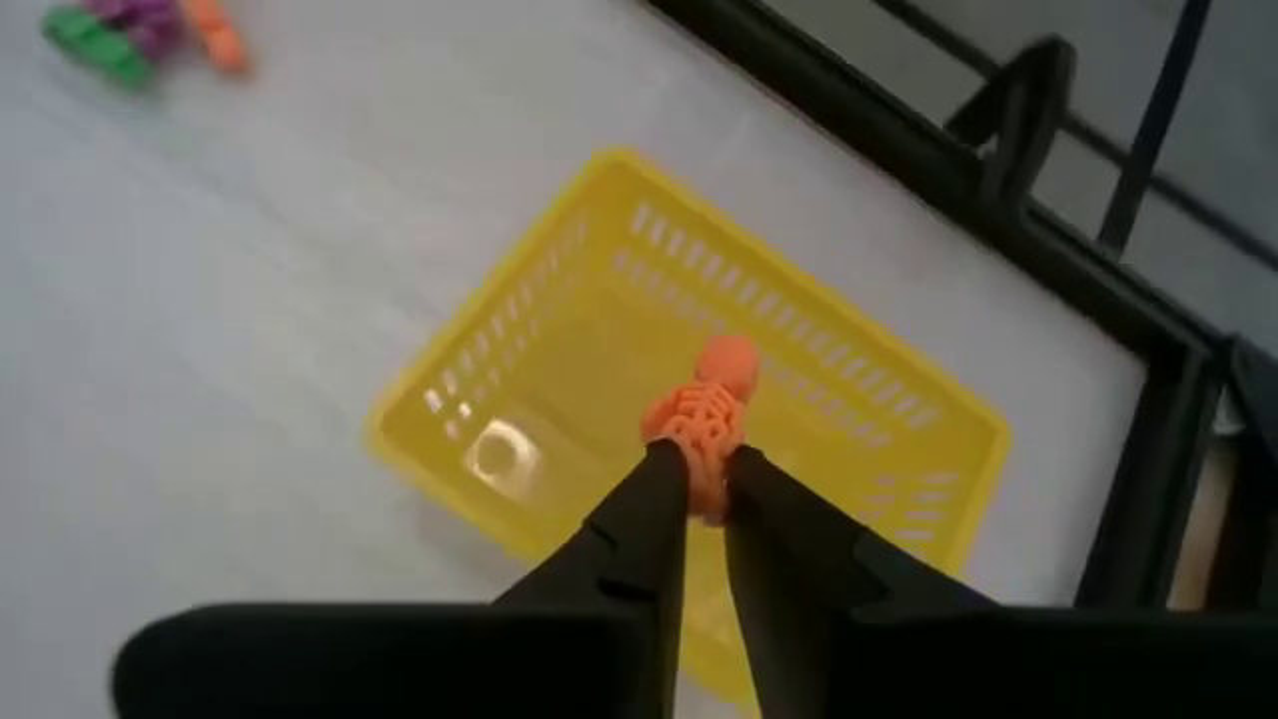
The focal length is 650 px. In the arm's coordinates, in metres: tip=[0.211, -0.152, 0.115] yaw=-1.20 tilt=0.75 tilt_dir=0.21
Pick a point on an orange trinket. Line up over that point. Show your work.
Orange trinket: at (703, 400)
Spot straight below the gripper: (622, 544)
Gap right in the picture ~ 0.001 m
Gap up in the picture ~ 0.013 m
Picture right, in the arm's axes = (cos(yaw), sin(yaw)) = (cos(-1.20), sin(-1.20)) = (0.362, -0.932)
Picture up, in the arm's axes = (-sin(yaw), cos(yaw)) = (0.932, 0.362)
Move = gap right * picture right + gap up * picture up = 0.001 * (0.362, -0.932) + 0.013 * (0.932, 0.362) = (0.012, 0.004) m
Target = tip + move = (0.211, -0.152) + (0.012, 0.004) = (0.223, -0.148) m
Distance to move = sqrt(0.012**2 + 0.004**2) = 0.013 m
Lined up before moving (within 0.02 m)? 0.013 < 0.02, so yes
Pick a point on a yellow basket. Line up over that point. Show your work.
Yellow basket: at (598, 360)
Spot straight below the gripper: (622, 544)
Gap right in the picture ~ -0.010 m
Gap up in the picture ~ 0.062 m
Picture right, in the arm's axes = (cos(yaw), sin(yaw)) = (cos(-1.20), sin(-1.20)) = (0.362, -0.932)
Picture up, in the arm's axes = (-sin(yaw), cos(yaw)) = (0.932, 0.362)
Move = gap right * picture right + gap up * picture up = -0.010 * (0.362, -0.932) + 0.062 * (0.932, 0.362) = (0.054, 0.032) m
Target = tip + move = (0.211, -0.152) + (0.054, 0.032) = (0.265, -0.120) m
Distance to move = sqrt(0.054**2 + 0.032**2) = 0.063 m
Lined up before moving (within 0.02 m)? 0.063 >= 0.02, so no
